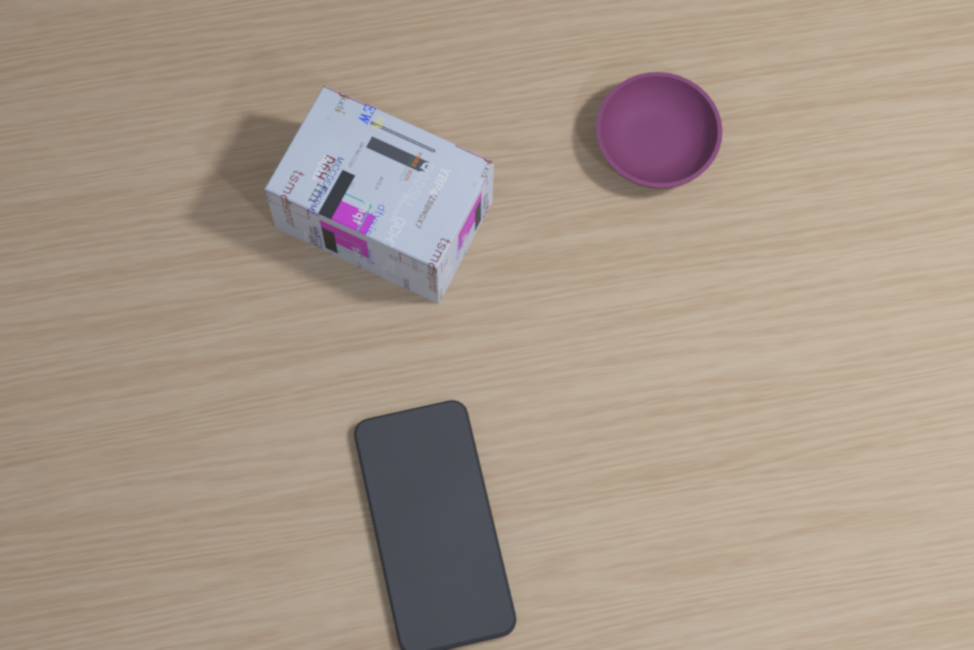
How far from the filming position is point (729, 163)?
1151mm

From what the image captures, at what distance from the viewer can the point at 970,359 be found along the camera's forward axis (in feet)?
3.641

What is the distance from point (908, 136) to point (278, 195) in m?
0.417

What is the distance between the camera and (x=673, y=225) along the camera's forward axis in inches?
44.76

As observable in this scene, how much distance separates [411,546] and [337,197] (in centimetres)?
21.7

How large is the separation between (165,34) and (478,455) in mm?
360

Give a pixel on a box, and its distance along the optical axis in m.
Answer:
(380, 193), 1.070 m

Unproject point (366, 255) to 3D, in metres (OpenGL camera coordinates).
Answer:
(-0.075, 0.044, -1.097)

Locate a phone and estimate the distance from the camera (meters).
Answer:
(434, 527), 1.064 meters

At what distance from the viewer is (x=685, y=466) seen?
108.6 cm

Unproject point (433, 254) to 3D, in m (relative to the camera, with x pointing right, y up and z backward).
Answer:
(-0.032, 0.042, -1.058)

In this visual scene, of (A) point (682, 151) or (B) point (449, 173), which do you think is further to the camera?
(A) point (682, 151)

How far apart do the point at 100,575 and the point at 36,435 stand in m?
0.098

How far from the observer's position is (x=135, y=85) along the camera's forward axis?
3.822 feet

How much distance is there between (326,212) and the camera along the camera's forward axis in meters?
1.066

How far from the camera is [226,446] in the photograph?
1087mm

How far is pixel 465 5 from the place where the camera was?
1.186 meters
